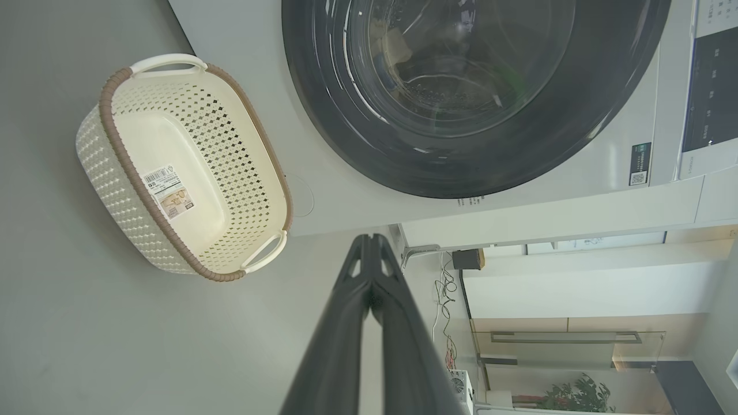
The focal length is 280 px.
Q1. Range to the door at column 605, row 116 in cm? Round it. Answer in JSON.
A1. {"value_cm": 35}

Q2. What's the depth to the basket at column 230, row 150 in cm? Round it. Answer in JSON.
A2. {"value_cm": 50}

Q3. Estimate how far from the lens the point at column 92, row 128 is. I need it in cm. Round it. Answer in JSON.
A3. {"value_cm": 29}

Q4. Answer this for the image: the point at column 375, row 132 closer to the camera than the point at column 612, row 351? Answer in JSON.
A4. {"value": true}

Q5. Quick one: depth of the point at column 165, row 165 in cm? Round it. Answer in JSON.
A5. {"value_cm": 44}

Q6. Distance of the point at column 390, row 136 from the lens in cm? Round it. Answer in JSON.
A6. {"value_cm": 47}

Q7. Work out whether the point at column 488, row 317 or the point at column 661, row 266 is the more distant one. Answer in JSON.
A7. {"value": "point at column 488, row 317"}

